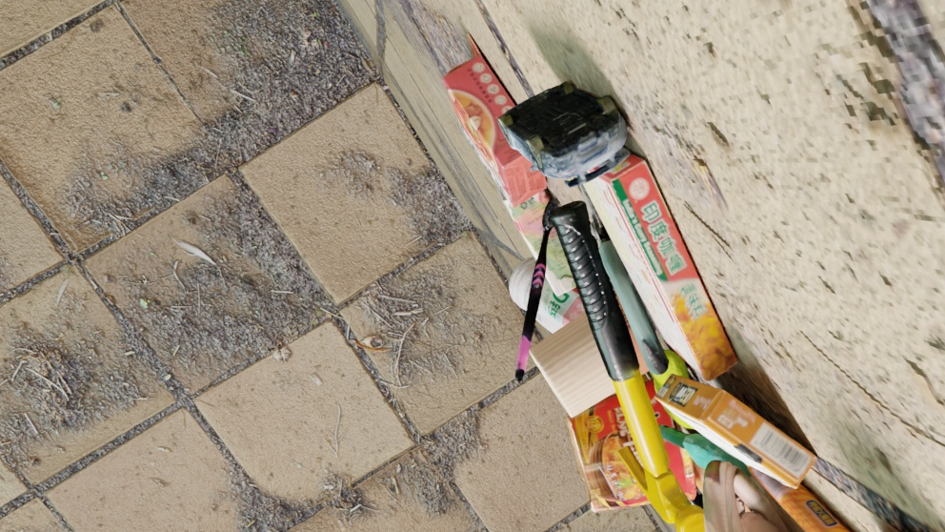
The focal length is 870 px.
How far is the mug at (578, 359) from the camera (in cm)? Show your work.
Endpoints: (555, 332), (596, 404)
True size ≈ 8.1 cm
Size in pixels = sqrt((596 - 555)^2 + (404 - 332)^2) = 83 px
Depth = focal length * true size / size in pixels = 870 * 8.1 / 83 = 84.9 cm
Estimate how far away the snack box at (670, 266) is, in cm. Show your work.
Endpoints: (613, 167), (717, 377)
True size ≈ 15.0 cm
Size in pixels = sqrt((717 - 613)^2 + (377 - 167)^2) = 234 px
Depth = focal length * true size / size in pixels = 870 * 15.0 / 234 = 55.8 cm
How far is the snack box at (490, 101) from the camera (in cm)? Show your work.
Endpoints: (458, 65), (536, 194)
True size ≈ 14.2 cm
Size in pixels = sqrt((536 - 458)^2 + (194 - 65)^2) = 151 px
Depth = focal length * true size / size in pixels = 870 * 14.2 / 151 = 81.8 cm
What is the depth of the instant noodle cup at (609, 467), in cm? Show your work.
Endpoints: (578, 462), (693, 463)
True size ≈ 12.0 cm
Size in pixels = sqrt((693 - 578)^2 + (463 - 462)^2) = 115 px
Depth = focal length * true size / size in pixels = 870 * 12.0 / 115 = 90.8 cm
